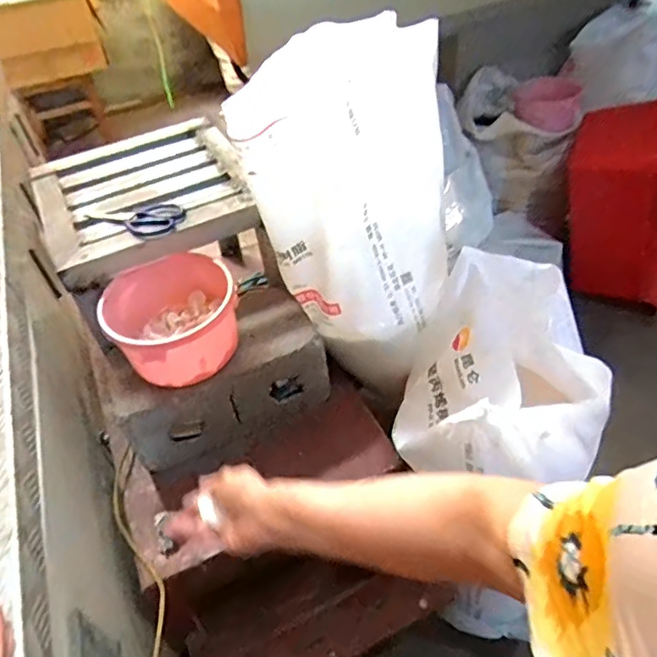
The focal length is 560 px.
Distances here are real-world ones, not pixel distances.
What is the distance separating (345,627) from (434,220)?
2.552ft

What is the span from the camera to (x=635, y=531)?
0.213 m

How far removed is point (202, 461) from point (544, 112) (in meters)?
1.775

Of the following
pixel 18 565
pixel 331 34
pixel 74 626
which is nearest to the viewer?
pixel 18 565

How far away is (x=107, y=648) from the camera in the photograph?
0.714 meters

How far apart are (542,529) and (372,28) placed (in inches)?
33.49

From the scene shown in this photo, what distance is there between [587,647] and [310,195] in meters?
0.711

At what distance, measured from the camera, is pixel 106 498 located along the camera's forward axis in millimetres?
984

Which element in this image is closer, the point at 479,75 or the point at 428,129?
the point at 428,129

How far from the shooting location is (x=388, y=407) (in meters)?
1.139

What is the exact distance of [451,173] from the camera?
169.9 centimetres

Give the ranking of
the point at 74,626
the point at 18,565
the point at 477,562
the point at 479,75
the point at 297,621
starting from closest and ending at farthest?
1. the point at 477,562
2. the point at 18,565
3. the point at 74,626
4. the point at 297,621
5. the point at 479,75

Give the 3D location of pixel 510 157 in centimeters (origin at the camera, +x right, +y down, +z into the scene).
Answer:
(59.4, -55.8, 181.9)

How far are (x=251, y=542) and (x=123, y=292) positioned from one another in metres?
0.601

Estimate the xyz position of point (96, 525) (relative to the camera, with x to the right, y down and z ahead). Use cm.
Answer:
(-37.5, 31.7, 90.1)

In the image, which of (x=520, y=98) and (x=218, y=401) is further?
(x=520, y=98)

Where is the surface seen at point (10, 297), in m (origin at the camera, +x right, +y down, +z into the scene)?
(-0.516, -0.050, 0.908)

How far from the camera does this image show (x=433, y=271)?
1022 mm

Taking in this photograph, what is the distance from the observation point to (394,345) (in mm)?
1035

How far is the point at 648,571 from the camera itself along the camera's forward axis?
0.198 metres

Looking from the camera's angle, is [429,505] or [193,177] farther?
[193,177]

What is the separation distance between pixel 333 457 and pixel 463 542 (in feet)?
2.014

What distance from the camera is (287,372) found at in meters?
0.994
